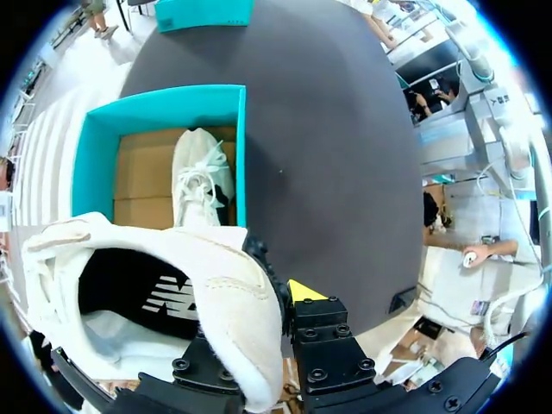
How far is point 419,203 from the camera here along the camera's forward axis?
1.663 feet

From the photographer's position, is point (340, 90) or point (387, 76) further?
point (387, 76)

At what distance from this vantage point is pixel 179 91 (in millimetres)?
198

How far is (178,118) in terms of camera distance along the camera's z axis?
277 mm

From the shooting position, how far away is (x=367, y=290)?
0.446 metres

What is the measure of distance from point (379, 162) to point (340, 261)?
0.983 ft

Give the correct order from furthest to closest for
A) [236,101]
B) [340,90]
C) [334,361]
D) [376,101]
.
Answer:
[376,101] > [340,90] > [236,101] > [334,361]

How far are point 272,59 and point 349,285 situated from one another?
64.6 centimetres

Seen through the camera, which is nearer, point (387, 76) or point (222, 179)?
point (222, 179)

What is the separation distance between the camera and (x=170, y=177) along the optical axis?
317 millimetres

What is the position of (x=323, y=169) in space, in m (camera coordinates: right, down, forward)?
(0.114, -0.096, 0.404)

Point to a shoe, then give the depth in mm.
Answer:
(200, 177), 252 mm

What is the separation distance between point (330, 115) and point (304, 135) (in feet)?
0.360

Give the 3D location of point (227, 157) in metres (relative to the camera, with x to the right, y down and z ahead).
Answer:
(-0.094, -0.107, 0.345)

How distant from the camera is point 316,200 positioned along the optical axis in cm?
39.9

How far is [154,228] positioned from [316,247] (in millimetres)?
353

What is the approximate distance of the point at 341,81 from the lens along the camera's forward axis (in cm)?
42.2

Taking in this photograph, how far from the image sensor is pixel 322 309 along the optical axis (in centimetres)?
7.8
